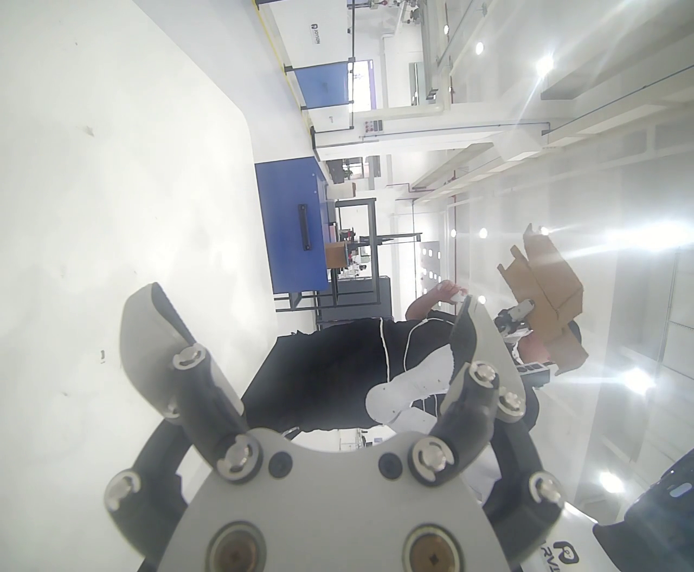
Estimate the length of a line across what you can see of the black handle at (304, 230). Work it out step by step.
True span ≈ 13.7 cm
Endpoints: (302, 204), (306, 250)
Span in the image = √((306 - 302)² + (250 - 204)²) = 46 px
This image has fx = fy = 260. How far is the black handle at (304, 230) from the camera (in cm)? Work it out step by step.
Depth = focal length · true span / span in the image = 260 · 13.7 / 46 = 77.4 cm
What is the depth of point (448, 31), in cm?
481.8
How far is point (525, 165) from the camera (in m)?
5.161
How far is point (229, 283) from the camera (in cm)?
48.7
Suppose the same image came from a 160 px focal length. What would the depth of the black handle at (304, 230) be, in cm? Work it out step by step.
Depth = focal length · true span / span in the image = 160 · 13.7 / 46 = 47.7 cm
